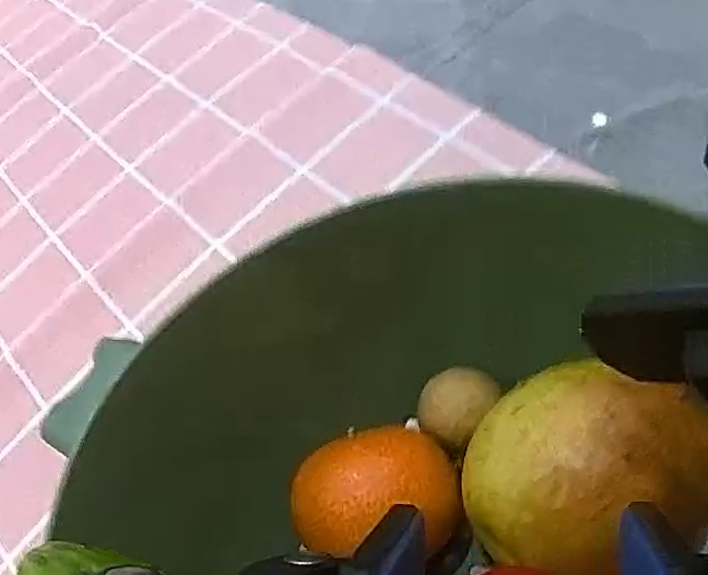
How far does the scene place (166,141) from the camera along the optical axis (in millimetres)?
361

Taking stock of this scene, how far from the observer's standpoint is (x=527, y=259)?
8.28 inches

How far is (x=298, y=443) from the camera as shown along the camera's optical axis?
221mm

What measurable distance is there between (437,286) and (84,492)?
10.6 cm

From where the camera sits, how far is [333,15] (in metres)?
1.095

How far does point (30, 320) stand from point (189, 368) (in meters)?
0.152

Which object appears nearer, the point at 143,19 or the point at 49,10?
the point at 143,19

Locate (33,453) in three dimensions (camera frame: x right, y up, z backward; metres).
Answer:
(-0.120, -0.058, -0.282)

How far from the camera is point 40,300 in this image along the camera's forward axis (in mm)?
325

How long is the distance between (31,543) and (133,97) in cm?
21.9

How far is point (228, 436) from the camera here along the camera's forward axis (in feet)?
0.688

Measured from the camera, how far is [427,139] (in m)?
0.320

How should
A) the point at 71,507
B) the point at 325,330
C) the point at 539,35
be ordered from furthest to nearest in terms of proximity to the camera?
the point at 539,35
the point at 325,330
the point at 71,507

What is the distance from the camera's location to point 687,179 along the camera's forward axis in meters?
0.783

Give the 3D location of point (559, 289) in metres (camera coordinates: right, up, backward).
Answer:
(0.054, 0.000, -0.211)

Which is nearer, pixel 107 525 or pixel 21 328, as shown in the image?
pixel 107 525

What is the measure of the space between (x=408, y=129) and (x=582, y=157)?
0.558 meters

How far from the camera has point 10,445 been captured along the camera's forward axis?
0.941 ft

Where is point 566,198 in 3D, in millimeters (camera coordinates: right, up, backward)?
(52, 22, -196)

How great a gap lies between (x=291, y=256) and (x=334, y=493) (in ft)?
0.196

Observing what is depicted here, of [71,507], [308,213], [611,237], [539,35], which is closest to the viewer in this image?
[71,507]

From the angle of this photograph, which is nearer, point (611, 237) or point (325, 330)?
point (611, 237)
